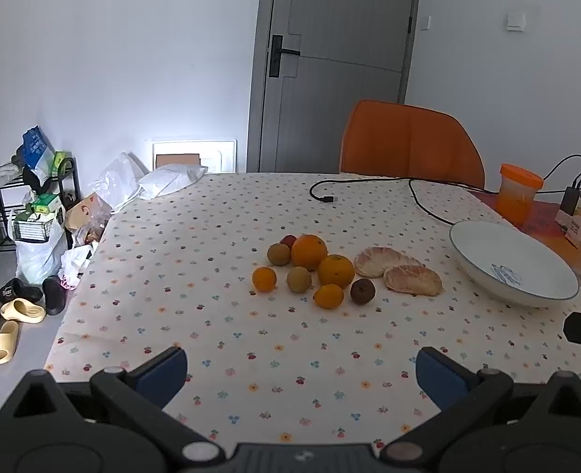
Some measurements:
Let me know the depth of the spot at pixel <278, 34>. (Unit: inches) Round it. Leave out the unit.
64

How far off is the table located at <214, 329> from whoever took this picture? (Unit: inches) Round it. Leave out the unit.
12

Of the two, the spot at pixel <123, 438> and the spot at pixel <206, 16>, which one is farther back?
spot at pixel <206, 16>

How far is the spot at pixel <411, 149> from where the picture was taken? (Unit: inches) Round it. Leave out the unit.
39

